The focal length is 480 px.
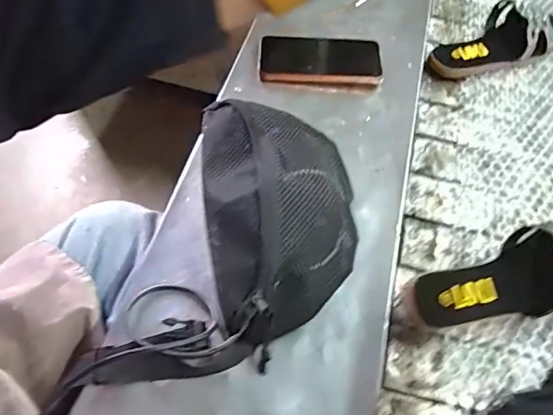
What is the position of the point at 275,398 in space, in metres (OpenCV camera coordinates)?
(-0.001, 0.164, 0.414)

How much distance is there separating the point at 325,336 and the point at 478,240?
22.6cm

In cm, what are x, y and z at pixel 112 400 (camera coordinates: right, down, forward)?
(-13.8, 16.2, 40.9)

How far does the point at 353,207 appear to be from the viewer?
0.520 metres

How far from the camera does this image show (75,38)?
28.6 centimetres

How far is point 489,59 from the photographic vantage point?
68.2cm

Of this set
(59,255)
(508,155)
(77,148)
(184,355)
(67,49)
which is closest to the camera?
(67,49)

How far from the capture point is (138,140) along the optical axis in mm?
1765

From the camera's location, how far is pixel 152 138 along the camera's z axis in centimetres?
176.9

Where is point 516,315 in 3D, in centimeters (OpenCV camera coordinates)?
(24.0, 10.8, 47.4)

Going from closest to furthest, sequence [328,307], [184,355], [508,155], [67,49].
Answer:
[67,49], [184,355], [328,307], [508,155]

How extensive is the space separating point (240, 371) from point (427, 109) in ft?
1.408

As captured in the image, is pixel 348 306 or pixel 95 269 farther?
pixel 95 269

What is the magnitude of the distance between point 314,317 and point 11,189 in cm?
126.4

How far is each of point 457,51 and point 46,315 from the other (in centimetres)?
61.7

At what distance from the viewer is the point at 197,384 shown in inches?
16.39

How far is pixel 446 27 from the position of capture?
75.1cm

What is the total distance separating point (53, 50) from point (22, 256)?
0.326 m

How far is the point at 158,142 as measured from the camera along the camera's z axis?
1768mm

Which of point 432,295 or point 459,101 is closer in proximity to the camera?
point 432,295

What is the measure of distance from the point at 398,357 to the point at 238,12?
1.144ft

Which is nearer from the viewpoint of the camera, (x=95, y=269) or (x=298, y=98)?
(x=95, y=269)

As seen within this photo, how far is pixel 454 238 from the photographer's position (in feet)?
1.780
